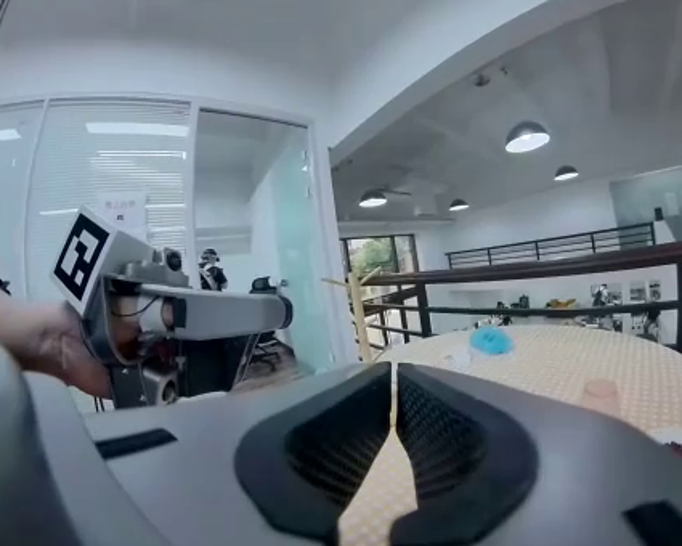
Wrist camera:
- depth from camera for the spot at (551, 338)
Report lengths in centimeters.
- 60.3 centimeters from the camera.
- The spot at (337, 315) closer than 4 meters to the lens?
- yes
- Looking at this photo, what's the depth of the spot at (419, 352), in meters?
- Depth: 0.825 meters.
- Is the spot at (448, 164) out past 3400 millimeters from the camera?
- yes
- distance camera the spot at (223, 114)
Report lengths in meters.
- 1.598 meters from the camera.
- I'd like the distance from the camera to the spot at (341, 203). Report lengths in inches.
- Roughly 216.8 inches from the viewpoint.
